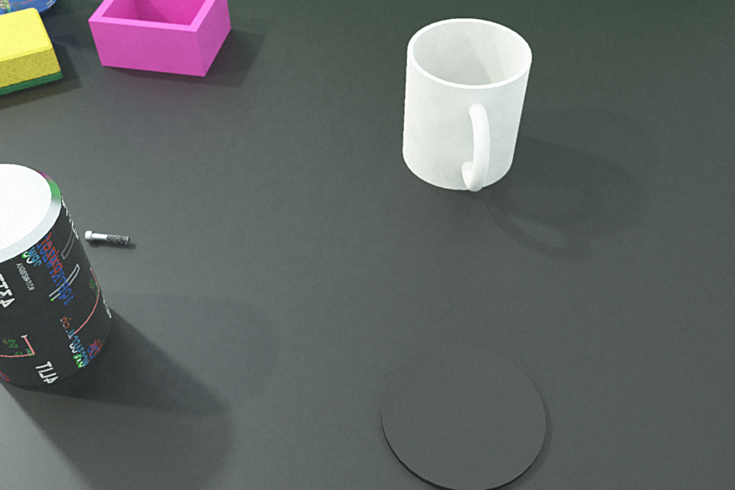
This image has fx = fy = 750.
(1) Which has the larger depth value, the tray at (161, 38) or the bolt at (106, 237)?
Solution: The tray lies farther out.
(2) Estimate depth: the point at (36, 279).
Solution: Estimated at 37.6 cm.
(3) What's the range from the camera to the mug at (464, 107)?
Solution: The camera is 49.1 cm from the mug at (464, 107).
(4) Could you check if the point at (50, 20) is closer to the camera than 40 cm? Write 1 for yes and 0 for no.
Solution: 0
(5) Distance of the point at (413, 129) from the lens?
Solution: I'd say 53.1 cm.
